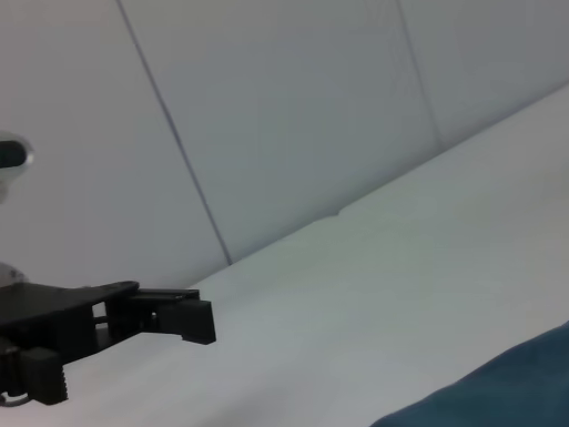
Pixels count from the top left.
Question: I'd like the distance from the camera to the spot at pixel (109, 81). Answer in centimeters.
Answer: ~80.7cm

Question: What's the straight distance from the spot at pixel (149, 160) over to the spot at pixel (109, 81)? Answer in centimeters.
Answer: ~10.5cm

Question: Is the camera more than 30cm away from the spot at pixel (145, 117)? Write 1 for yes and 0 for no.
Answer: 1

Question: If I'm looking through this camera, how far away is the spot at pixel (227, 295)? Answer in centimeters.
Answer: ~79.8cm

